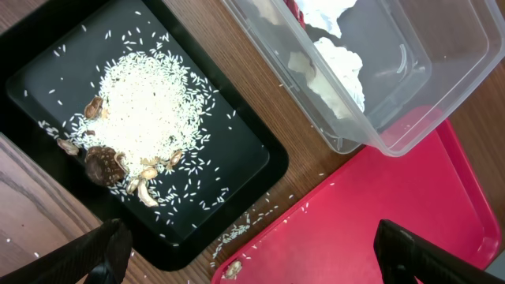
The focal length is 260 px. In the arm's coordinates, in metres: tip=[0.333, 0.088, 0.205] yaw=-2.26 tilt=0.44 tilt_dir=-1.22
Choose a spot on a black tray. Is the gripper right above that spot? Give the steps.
Black tray: at (245, 150)
Where the gripper would land: (210, 156)
Offset right in the picture ≈ 0.043 m
Offset up in the picture ≈ 0.007 m
Picture right, in the arm's axes = (cos(yaw), sin(yaw)) = (cos(-2.26), sin(-2.26)) = (-0.636, -0.772)
Picture up, in the arm's axes = (-sin(yaw), cos(yaw)) = (0.772, -0.636)
Move = offset right × picture right + offset up × picture up = 0.043 × (-0.636, -0.772) + 0.007 × (0.772, -0.636) = (-0.022, -0.038) m
New position = tip + move = (0.333, 0.088) + (-0.022, -0.038) = (0.311, 0.050) m
Length of the move = √((-0.022)² + (-0.038)²) = 0.044 m
Lined up (within 0.02 m)? 0.044 ≥ 0.02, so no
